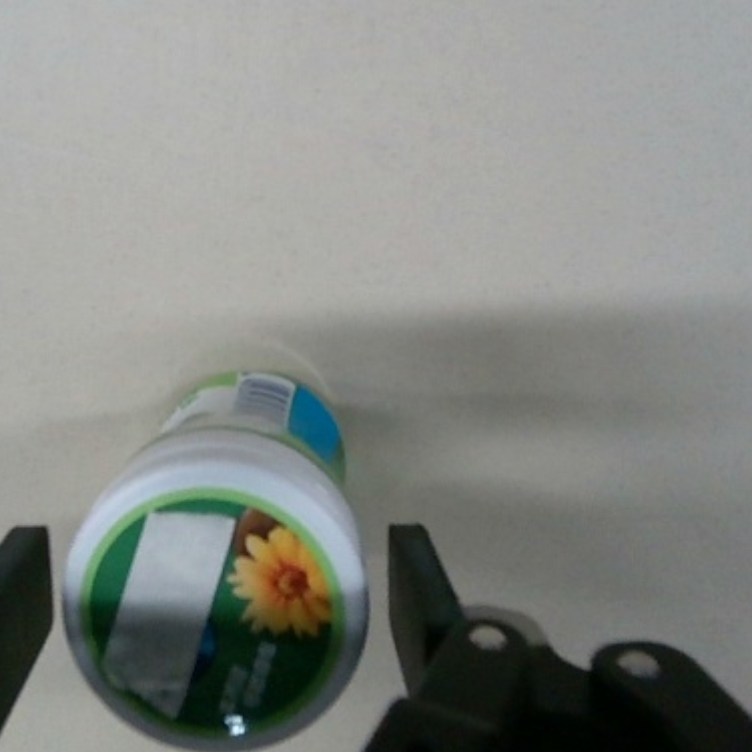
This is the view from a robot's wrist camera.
1. please estimate depth for the green gum @ (x=223, y=594)
5 inches
